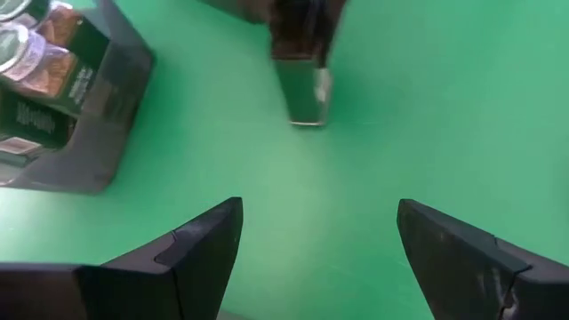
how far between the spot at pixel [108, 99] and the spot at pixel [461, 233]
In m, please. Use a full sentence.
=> Measured in 3D, the distance from the spot at pixel [108, 99] to the spot at pixel [461, 233] is 0.300 m.
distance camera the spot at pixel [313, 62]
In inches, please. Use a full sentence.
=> The z-distance from the camera to the spot at pixel [313, 62] is 7.3 in.
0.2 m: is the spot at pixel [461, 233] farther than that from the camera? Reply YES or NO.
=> NO.
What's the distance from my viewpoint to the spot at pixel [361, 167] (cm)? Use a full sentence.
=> The range from the camera to the spot at pixel [361, 167] is 23.9 cm.
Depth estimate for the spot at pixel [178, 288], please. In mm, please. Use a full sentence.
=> Along the camera's viewing axis, the spot at pixel [178, 288] is 64 mm out.
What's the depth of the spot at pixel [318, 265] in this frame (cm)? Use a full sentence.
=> The distance between the lens and the spot at pixel [318, 265] is 22.4 cm.
